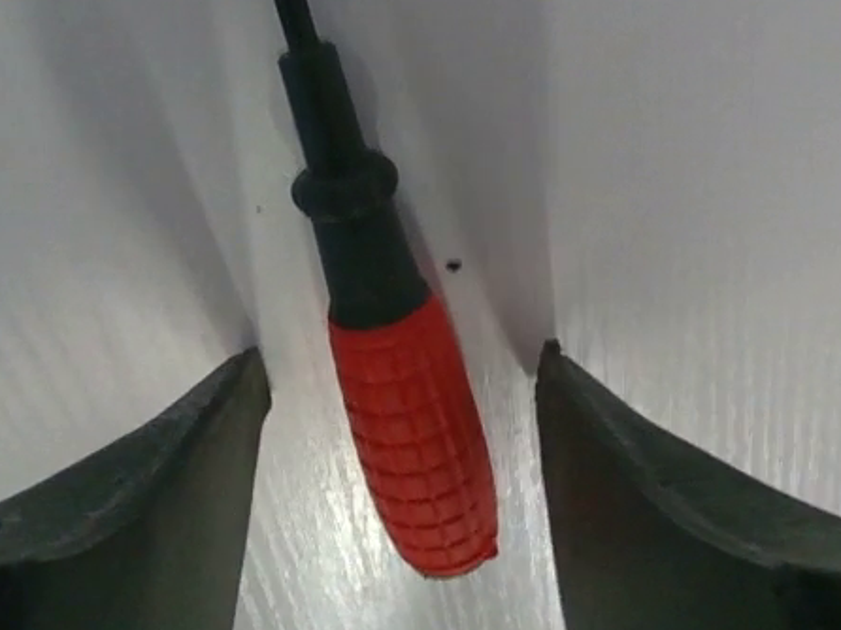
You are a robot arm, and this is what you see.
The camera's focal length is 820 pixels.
Suppose you tipped the photo onto its side so its top edge faced right. Which of the ribbed red handle or the thin black shaft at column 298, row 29 would sit nearer the left edge?
Answer: The ribbed red handle
Ranked by vertical place in the image, with rank 1 nearest the top edge, which of the thin black shaft or the ribbed red handle has the lower-numbered rank?
Answer: The thin black shaft
